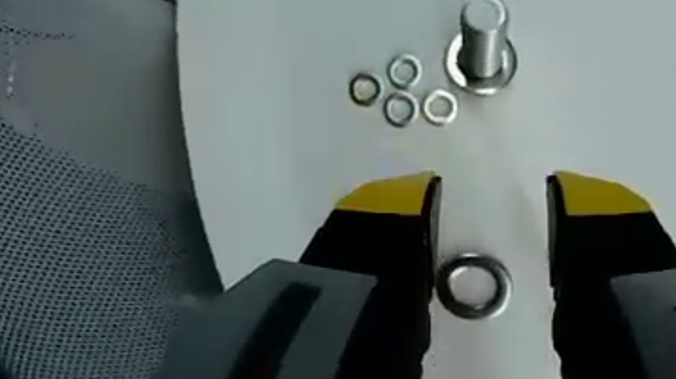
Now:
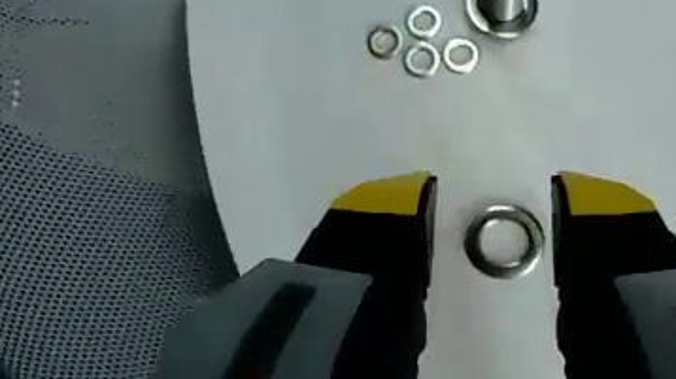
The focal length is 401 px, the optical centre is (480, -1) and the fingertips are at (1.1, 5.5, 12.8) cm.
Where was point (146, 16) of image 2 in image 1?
[138, 41]
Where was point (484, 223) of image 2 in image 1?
[454, 269]
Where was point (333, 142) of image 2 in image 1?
[315, 182]
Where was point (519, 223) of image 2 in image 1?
[488, 270]
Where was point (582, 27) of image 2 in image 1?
[566, 72]
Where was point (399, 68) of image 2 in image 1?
[379, 116]
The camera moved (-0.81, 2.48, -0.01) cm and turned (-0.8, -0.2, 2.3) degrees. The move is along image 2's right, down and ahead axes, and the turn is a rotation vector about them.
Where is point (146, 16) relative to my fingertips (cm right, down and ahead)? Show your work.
Match in image 1: (138, 41)
Lens distortion: too large to triangulate
Depth ≈ 19.1 cm
Right of the camera ≈ -21.6 cm
Down from the camera ≈ 1.1 cm
From the fingertips = (right, down, depth) - fingertips = (-21.6, 1.1, 19.1) - (1.1, 5.5, 12.8) = (-22.7, -4.4, 6.3) cm
Between the fingers? no
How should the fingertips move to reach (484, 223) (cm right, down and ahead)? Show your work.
Match in image 1: (454, 269)
Lens distortion: too large to triangulate
Depth ≈ 15.8 cm
Right of the camera ≈ 0.2 cm
Down from the camera ≈ 10.0 cm
From the fingertips = (right, down, depth) - fingertips = (0.2, 10.0, 15.8) - (1.1, 5.5, 12.8) = (-0.9, 4.5, 3.0) cm
Between the fingers? no
